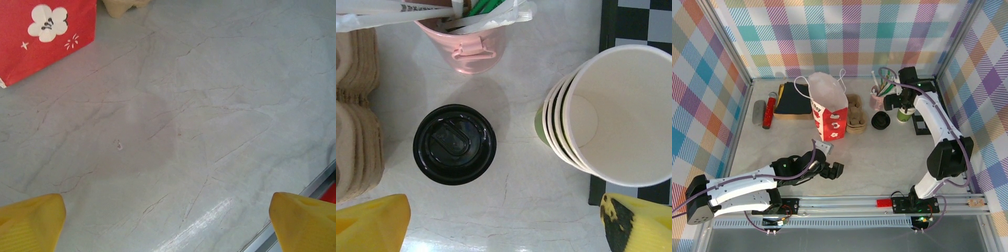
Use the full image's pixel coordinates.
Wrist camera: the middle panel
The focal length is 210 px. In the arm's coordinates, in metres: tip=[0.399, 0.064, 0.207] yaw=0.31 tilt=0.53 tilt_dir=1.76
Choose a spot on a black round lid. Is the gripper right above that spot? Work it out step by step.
Black round lid: pixel (455, 144)
Going straight down, the gripper lands at: (495, 161)
Offset right in the image ~ -0.047 m
Offset up in the image ~ 0.024 m
Image right, in the arm's axes = (cos(yaw), sin(yaw)) = (cos(0.31), sin(0.31)) = (0.952, 0.305)
Image up, in the arm's axes = (-sin(yaw), cos(yaw)) = (-0.305, 0.952)
Move = offset right * image right + offset up * image up = -0.047 * (0.952, 0.305) + 0.024 * (-0.305, 0.952) = (-0.052, 0.009) m
Target = tip + move = (0.399, 0.064) + (-0.052, 0.009) = (0.347, 0.073) m
Length of the move = sqrt((-0.052)**2 + 0.009**2) = 0.053 m
Lined up (within 0.02 m)? 0.053 >= 0.02, so no
